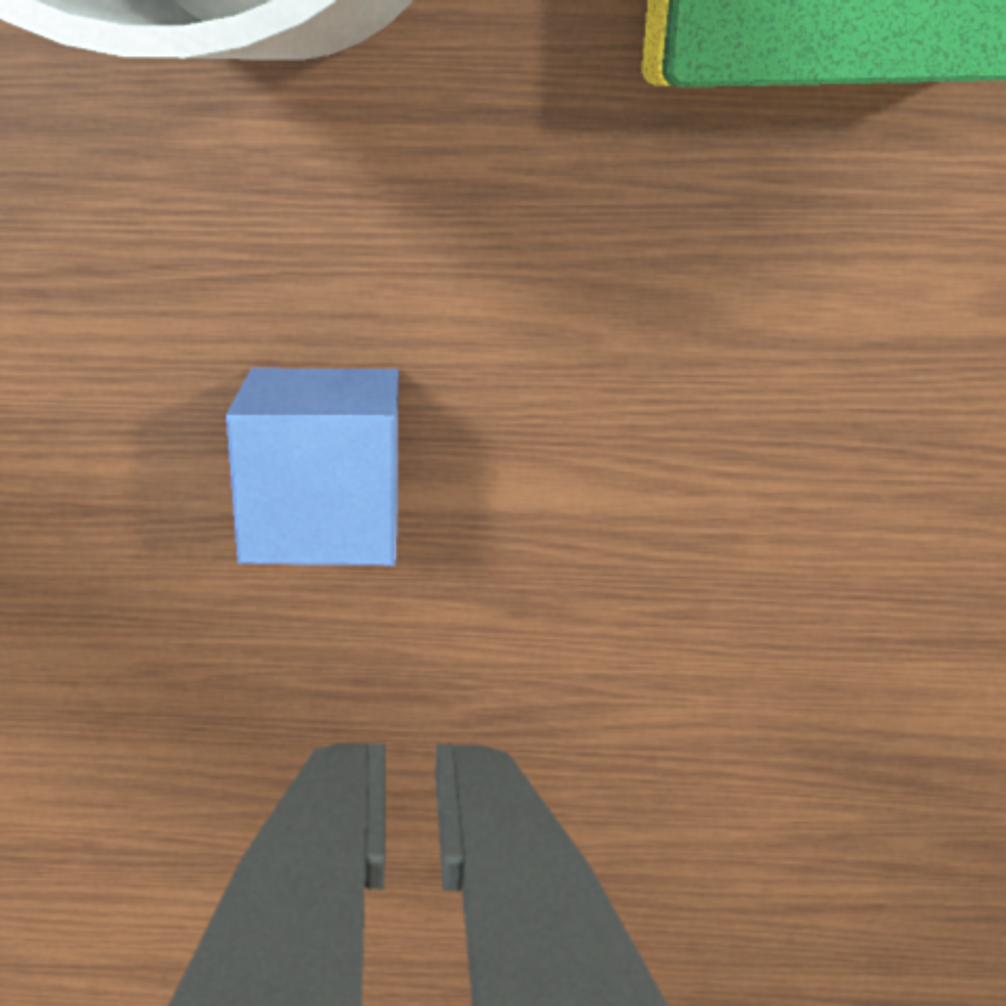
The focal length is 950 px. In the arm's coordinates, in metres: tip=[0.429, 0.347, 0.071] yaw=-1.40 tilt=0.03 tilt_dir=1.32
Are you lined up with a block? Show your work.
Block: at (315, 466)
Where the gripper would land: (414, 362)
Error right in the picture ≈ -0.021 m
Error up in the picture ≈ -0.013 m
Picture right, in the arm's axes = (cos(yaw), sin(yaw)) = (cos(-1.40), sin(-1.40)) = (0.170, -0.985)
Picture up, in the arm's axes = (-sin(yaw), cos(yaw)) = (0.985, 0.170)
Move = error right · picture right + error up · picture up = -0.021 · (0.170, -0.985) + (-0.013) · (0.985, 0.170) = (-0.016, 0.018) m
New position = tip + move = (0.429, 0.347) + (-0.016, 0.018) = (0.413, 0.365) m
Distance to move = √((-0.016)² + 0.018²) = 0.024 m
Lined up (within 0.02 m)? 0.024 ≥ 0.02, so no
